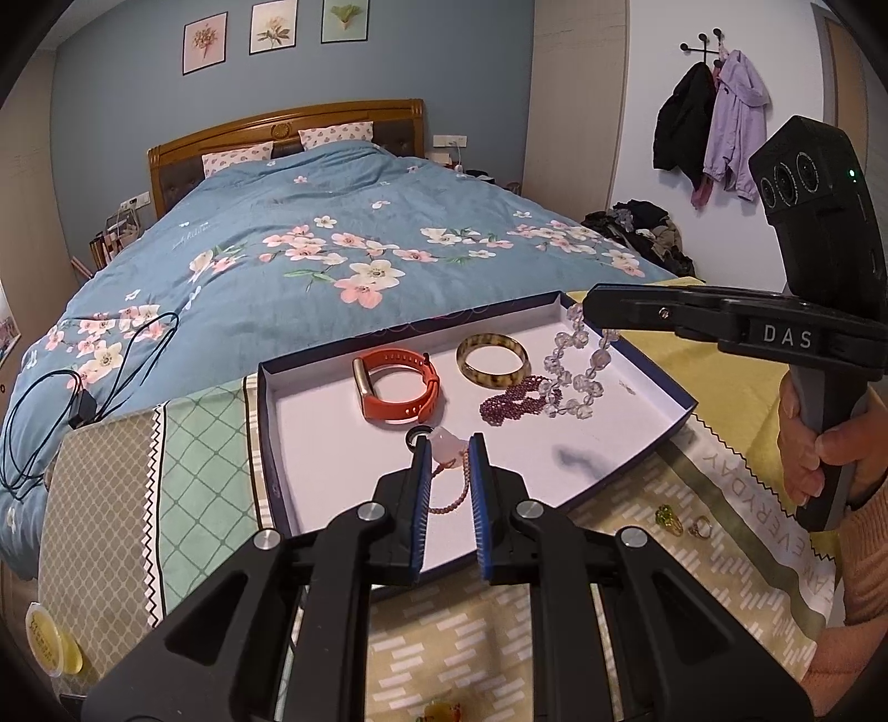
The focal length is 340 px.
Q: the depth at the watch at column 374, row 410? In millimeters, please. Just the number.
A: 228
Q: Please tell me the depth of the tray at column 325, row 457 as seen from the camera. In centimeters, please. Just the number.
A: 21.1
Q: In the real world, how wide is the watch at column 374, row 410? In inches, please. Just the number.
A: 2.4
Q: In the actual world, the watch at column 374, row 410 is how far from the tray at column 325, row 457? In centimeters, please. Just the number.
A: 4.7
